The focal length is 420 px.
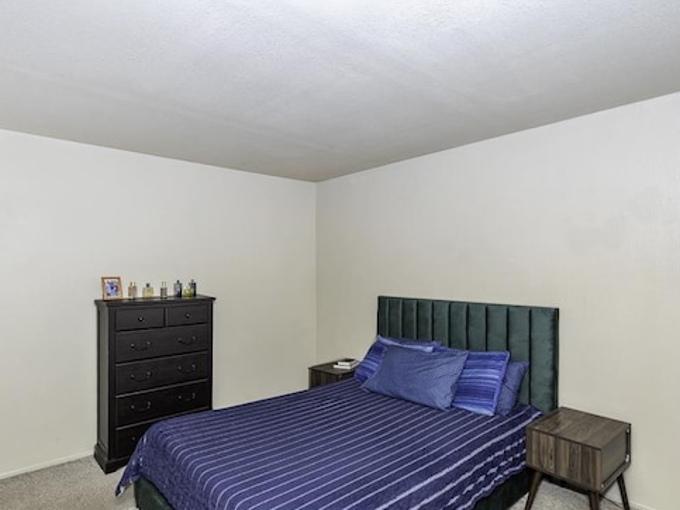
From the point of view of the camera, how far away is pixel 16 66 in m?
2.22

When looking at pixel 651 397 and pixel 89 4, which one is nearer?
pixel 89 4

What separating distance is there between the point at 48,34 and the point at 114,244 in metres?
2.14

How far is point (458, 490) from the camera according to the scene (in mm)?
2104

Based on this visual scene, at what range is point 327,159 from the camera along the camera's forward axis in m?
4.01

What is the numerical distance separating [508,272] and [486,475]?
5.00 ft

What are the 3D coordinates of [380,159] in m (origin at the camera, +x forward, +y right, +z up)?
(4.04, 0.40, 0.89)

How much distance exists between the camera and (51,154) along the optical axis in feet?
11.3

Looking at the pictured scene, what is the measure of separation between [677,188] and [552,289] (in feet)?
3.18

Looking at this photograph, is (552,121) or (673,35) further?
(552,121)

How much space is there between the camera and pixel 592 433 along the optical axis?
93.2 inches

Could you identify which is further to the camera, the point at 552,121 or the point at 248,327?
the point at 248,327

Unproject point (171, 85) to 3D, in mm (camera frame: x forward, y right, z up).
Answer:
(2402, -911, 918)

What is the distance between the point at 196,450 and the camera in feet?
7.39

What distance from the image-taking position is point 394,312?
4.00 m

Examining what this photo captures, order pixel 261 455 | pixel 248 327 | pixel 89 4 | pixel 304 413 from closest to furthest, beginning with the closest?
1. pixel 89 4
2. pixel 261 455
3. pixel 304 413
4. pixel 248 327

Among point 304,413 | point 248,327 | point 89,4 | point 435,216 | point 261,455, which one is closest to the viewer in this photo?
point 89,4

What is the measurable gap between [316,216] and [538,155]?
2.71 metres

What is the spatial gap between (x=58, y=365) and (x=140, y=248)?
1.12 m

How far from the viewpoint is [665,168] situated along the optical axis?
2438 mm

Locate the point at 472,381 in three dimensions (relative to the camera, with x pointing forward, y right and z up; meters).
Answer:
(2.92, 0.94, -0.89)

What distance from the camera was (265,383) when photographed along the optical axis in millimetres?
4626

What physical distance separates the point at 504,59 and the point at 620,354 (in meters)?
1.95
